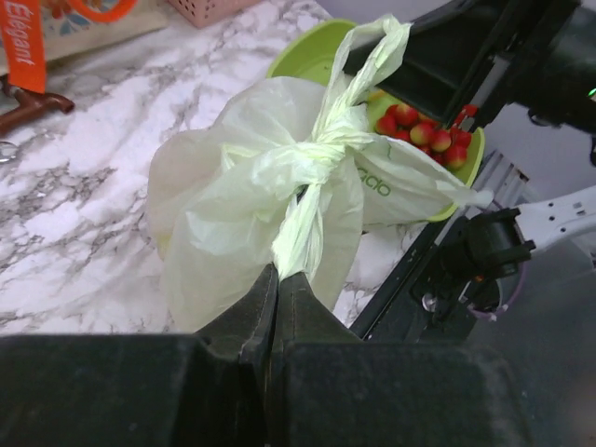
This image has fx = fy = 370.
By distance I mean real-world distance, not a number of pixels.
Let me check the distance from the spot at 233,194 to the spot at 65,217. Tell me briefly.
=> About 368 millimetres, straight-line.
Now determine: the spot at 259,200 or the spot at 565,97, which is farther from the camera? Answer in a sentence.
=> It would be the spot at 565,97.
For this image, determine the depth of the spot at 233,194. Answer in a sentence.
=> It's about 178 millimetres away.
quick q: the spot at 550,60 farther from cam than the spot at 540,309?
=> No.
Could you check if the spot at 65,217 is closer to the camera than 710 millimetres?
=> Yes.
is the spot at 307,291 closer than 50 millimetres to the camera
=> No.
